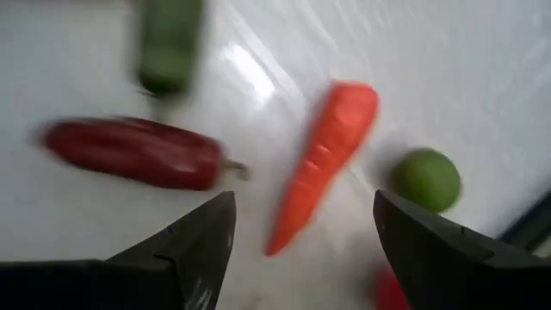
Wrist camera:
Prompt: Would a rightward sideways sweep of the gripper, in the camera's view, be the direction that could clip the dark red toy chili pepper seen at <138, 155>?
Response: no

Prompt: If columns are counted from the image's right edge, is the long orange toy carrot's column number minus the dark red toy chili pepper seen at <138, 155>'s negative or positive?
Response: negative

